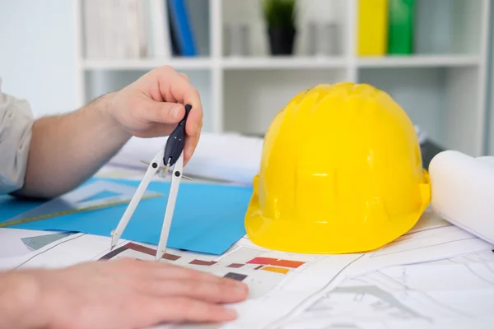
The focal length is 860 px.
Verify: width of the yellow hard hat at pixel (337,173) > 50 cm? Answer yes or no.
no

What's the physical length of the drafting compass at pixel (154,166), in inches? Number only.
7

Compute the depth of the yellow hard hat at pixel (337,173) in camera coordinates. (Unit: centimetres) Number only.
97

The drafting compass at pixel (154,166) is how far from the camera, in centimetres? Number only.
94

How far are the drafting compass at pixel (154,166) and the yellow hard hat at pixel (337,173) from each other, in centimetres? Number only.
21

